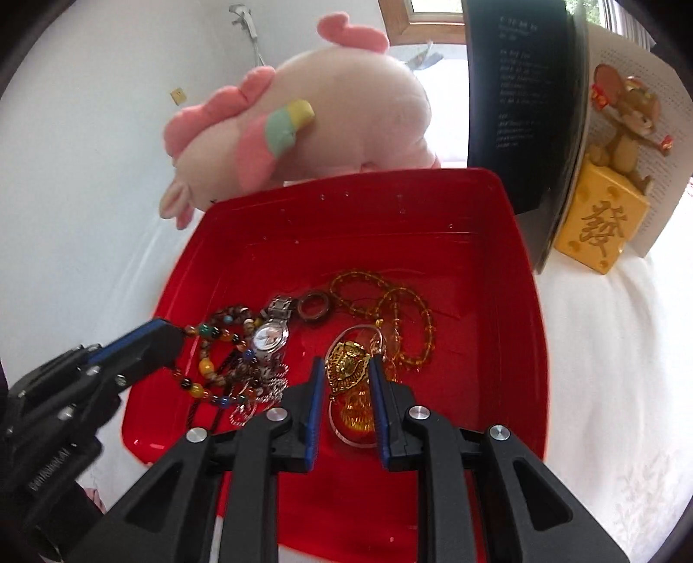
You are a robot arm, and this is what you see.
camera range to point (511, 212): 5.0 inches.
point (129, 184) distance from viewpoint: 30.2 inches.
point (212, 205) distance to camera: 8.7 inches.
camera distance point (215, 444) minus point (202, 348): -5.9 inches.
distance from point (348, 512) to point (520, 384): 5.1 inches.
